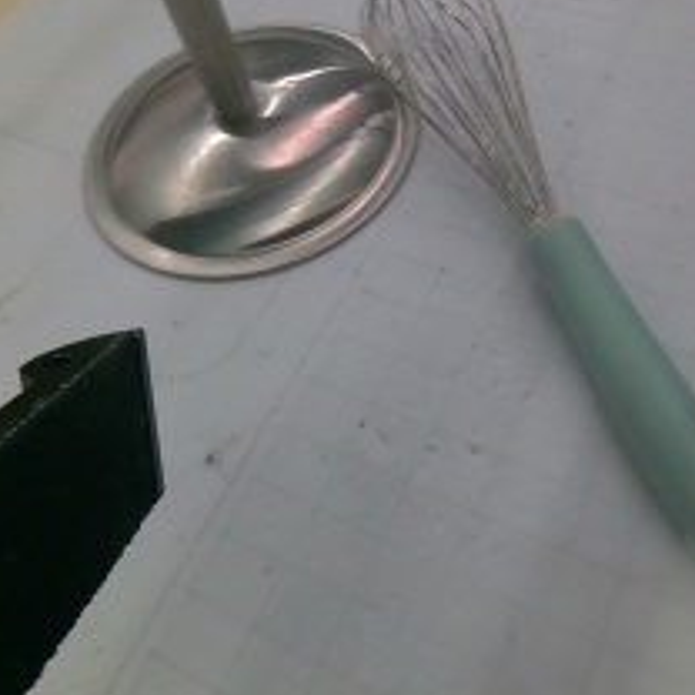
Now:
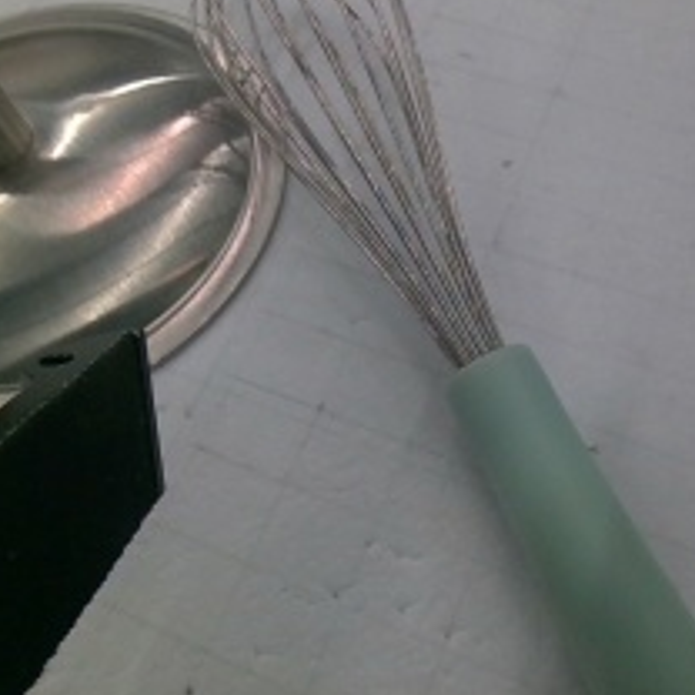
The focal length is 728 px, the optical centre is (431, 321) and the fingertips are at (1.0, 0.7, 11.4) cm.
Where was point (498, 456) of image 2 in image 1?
[559, 280]
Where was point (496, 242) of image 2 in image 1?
[561, 173]
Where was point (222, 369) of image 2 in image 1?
[378, 246]
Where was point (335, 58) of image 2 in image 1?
[453, 55]
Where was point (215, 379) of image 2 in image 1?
[374, 252]
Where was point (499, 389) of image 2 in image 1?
[560, 241]
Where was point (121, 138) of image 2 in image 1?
[312, 105]
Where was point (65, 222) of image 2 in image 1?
[276, 158]
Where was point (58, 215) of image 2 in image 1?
[272, 154]
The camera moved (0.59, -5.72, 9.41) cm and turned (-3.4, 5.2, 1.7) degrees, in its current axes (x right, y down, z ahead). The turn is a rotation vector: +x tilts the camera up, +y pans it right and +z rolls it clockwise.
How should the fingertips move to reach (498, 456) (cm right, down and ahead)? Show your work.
In image 1: (559, 280)
Lens distortion: small
Without the rotation = (559, 280) rotated by (3.4, -5.2, -1.7) degrees = (490, 234)
Shift in y = 234 - 456 = -222 px
Pixels from centre = 234 - 321 = -87 px
Depth = (focal length * move down - pixels from centre * move ahead) / shift = (728 * (-5.72) - (-87) * 9.41) / (-222) = (-4164.16 - (-818.67)) / (-222) = -3345.49 / (-222) = 15.1 cm
Right of the camera = (x - centre x) * depth / focal length = (498 - 431) * 15.1 / 728 = 1.4 cm
Down from the camera = (y - centre y) * depth / focal length = (456 - 321) * 15.1 / 728 = 2.8 cm
Offset = (right, down, depth) - fingertips = (1.4, 2.8, 15.1) - (1.0, 0.7, 11.4) = (0.4, 2.1, 3.7) cm
Is that point where the fingertips would close? no
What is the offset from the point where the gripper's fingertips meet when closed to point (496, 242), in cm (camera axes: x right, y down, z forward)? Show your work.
In image 1: (561, 173)
Lens distortion: small
Without the rotation = (561, 173) rotated by (3.4, -5.2, -1.7) degrees = (490, 127)
Shift in y = 127 - 242 = -115 px
Pixels from centre = 127 - 321 = -194 px
Depth = (focal length * move down - pixels from centre * move ahead) / shift = (728 * (-5.72) - (-194) * 9.41) / (-115) = (-4164.16 - (-1825.54)) / (-115) = -2338.62 / (-115) = 20.3 cm
Right of the camera = (x - centre x) * depth / focal length = (496 - 431) * 20.3 / 728 = 1.8 cm
Down from the camera = (y - centre y) * depth / focal length = (242 - 321) * 20.3 / 728 = -2.2 cm
Offset = (right, down, depth) - fingertips = (1.8, -2.2, 20.3) - (1.0, 0.7, 11.4) = (0.8, -2.9, 8.9) cm
Is that point where the fingertips would close? no
